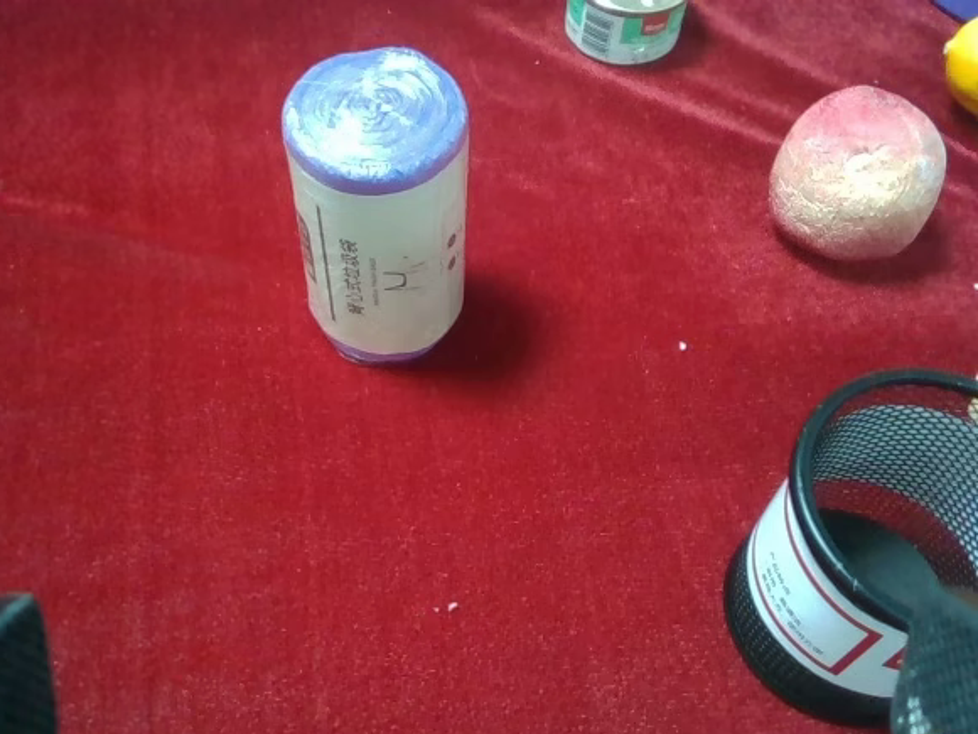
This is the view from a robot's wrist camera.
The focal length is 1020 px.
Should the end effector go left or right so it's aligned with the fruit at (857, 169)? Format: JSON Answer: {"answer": "right"}
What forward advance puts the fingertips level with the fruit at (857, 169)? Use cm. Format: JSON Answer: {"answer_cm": 33.1}
